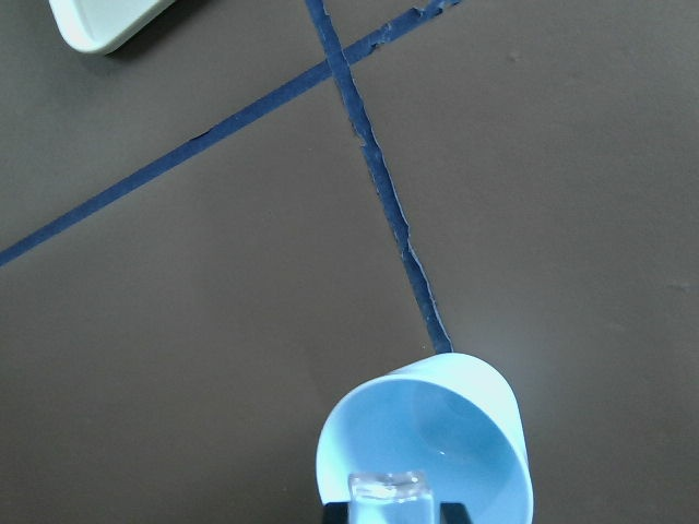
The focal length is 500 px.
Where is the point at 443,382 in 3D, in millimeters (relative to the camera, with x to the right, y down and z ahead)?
(32, 42, 171)

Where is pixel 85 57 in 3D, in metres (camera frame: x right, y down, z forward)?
(-0.177, -0.136, 0.336)

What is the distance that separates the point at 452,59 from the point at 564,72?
52 mm

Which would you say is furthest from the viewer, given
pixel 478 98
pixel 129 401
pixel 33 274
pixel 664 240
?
pixel 33 274

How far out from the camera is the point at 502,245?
241 millimetres

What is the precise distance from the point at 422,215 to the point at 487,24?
3.74 inches

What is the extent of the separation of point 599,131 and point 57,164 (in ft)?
1.11

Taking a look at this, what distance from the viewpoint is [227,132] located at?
0.30 m

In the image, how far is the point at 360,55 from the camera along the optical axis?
0.26 m

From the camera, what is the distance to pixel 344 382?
0.906ft

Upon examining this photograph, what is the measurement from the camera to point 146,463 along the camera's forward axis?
334 mm

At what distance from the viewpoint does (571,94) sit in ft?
0.74

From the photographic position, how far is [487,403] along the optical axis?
0.17 m

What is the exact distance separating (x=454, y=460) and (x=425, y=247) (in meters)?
0.10

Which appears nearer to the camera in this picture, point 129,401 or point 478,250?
point 478,250

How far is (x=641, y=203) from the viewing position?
219mm

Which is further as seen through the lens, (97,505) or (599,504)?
(97,505)

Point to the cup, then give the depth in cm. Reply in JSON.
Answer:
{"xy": [437, 427], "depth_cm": 24.5}
